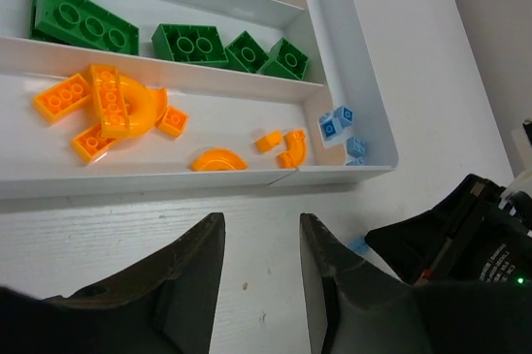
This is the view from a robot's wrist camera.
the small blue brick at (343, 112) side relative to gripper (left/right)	right
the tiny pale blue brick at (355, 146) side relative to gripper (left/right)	right
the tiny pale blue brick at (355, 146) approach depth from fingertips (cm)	18
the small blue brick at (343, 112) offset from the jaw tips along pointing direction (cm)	22
